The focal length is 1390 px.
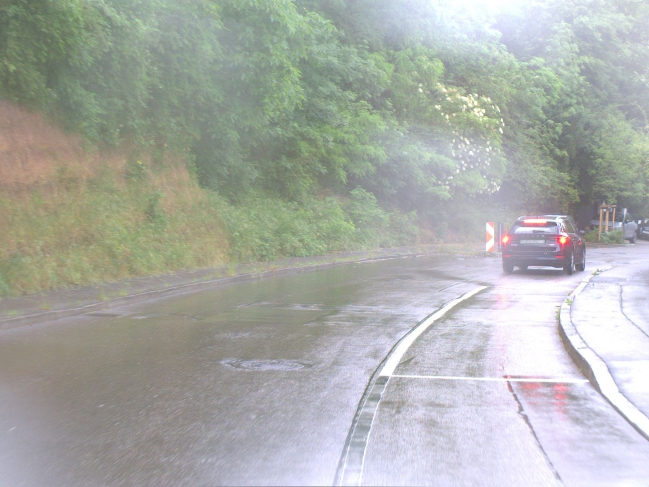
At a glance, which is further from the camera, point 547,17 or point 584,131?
point 547,17

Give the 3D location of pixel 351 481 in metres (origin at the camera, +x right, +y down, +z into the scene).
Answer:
(0.16, 1.36, 7.98)

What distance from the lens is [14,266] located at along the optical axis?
71.7 feet

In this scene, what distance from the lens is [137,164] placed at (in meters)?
30.4

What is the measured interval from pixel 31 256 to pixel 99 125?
6223mm

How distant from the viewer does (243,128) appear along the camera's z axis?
35.2 metres

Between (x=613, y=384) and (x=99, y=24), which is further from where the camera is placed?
(x=99, y=24)

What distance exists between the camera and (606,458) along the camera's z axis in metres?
8.86

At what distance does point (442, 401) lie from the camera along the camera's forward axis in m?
11.7

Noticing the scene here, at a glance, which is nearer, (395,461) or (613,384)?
(395,461)

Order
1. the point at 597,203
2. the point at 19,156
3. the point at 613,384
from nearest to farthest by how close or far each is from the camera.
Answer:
the point at 613,384 → the point at 19,156 → the point at 597,203

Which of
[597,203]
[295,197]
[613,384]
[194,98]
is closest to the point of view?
[613,384]

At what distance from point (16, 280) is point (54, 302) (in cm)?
242

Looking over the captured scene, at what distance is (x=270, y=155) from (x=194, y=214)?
981 centimetres

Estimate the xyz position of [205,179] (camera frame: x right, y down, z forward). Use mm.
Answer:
(-2962, -1570, 34469)

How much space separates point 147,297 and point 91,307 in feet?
9.08

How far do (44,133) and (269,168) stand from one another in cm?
1603

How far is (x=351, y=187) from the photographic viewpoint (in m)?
47.4

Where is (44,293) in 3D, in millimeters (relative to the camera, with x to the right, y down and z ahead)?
(-4429, 789, 21968)

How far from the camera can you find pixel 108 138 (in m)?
27.4

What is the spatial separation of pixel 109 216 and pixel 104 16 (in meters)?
3.68

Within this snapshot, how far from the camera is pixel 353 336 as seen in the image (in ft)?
57.7

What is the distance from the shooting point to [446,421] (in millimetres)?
10553
